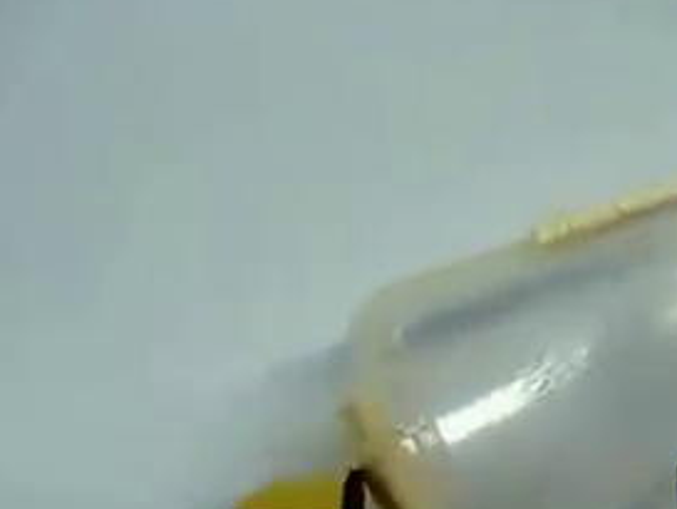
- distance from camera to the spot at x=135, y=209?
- That's 0.208 meters.
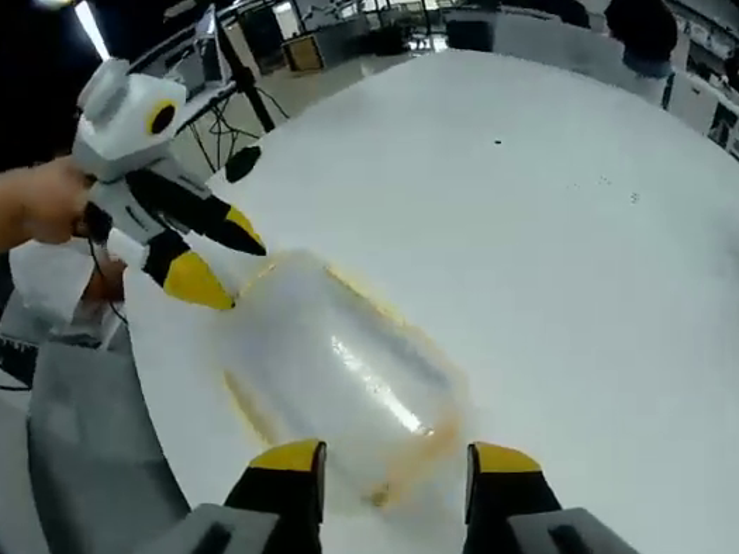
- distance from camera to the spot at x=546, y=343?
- That's 0.200 meters.
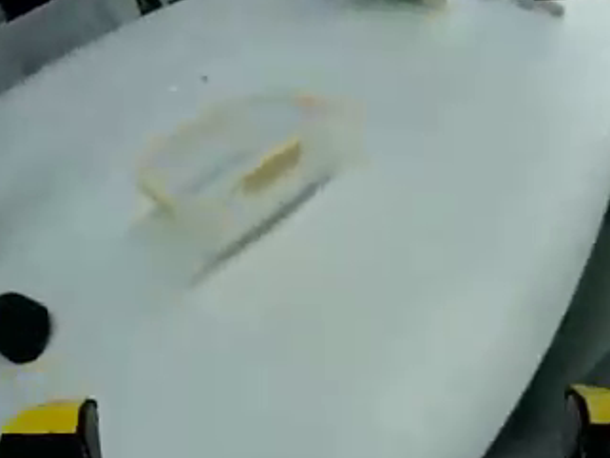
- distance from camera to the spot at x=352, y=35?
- That's 0.671 meters.
